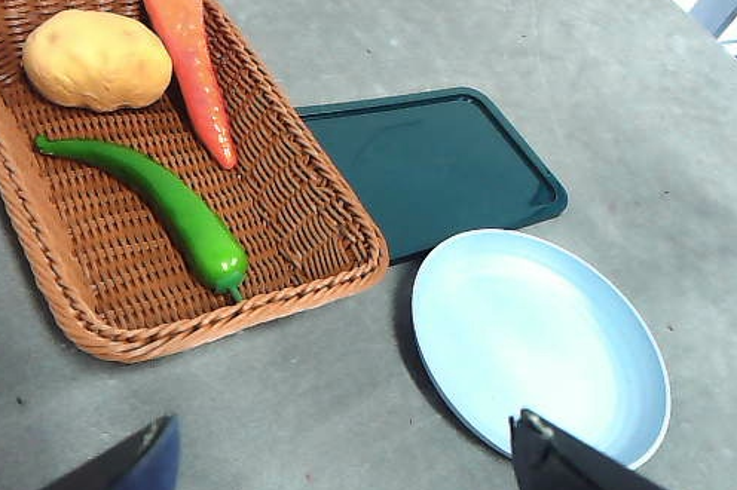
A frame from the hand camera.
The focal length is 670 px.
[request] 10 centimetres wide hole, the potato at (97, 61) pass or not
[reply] Yes
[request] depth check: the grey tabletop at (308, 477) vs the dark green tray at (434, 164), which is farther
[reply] The more distant is the dark green tray.
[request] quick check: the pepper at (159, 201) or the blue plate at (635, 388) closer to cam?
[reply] Going with the pepper.
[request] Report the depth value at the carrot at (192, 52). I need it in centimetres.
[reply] 46.3 centimetres.
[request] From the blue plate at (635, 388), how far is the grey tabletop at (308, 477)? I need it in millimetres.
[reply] Just about 251 millimetres.
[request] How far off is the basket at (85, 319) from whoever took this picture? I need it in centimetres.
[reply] Roughly 31.8 centimetres from the viewpoint.
